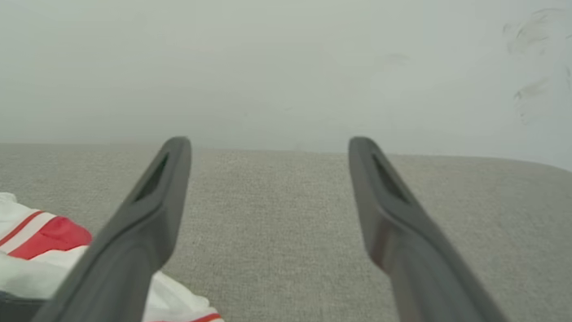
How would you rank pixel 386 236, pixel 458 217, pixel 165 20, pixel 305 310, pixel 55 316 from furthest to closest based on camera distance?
pixel 165 20 > pixel 458 217 > pixel 305 310 > pixel 386 236 > pixel 55 316

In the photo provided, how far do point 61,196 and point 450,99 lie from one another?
54.9 cm

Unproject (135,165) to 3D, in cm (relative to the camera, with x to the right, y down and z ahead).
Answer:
(-16.3, 0.4, 42.5)

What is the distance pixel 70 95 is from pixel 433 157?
566 mm

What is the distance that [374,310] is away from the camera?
26.7 centimetres

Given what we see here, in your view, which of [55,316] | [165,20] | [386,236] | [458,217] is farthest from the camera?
[165,20]

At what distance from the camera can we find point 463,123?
642mm

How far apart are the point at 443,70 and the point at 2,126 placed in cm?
74.6

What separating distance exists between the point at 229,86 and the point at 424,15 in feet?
1.01

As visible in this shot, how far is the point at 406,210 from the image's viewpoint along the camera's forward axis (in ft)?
0.27

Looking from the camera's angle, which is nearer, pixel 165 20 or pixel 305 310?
pixel 305 310

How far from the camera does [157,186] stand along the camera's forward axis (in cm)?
9.1

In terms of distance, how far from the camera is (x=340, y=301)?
0.893 ft

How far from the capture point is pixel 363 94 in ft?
2.04

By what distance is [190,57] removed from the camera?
600 millimetres

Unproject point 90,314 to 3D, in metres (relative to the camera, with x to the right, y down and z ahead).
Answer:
(-0.031, 0.025, 0.064)

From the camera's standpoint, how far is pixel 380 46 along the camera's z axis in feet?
1.92

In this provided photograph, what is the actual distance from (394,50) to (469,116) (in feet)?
0.55

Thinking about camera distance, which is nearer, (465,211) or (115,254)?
(115,254)

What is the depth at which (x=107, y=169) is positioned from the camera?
0.41m

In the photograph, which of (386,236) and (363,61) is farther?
(363,61)

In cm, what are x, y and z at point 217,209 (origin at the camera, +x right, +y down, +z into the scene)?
(-6.1, 4.2, 35.2)

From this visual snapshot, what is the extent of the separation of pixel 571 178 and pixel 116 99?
2.089ft
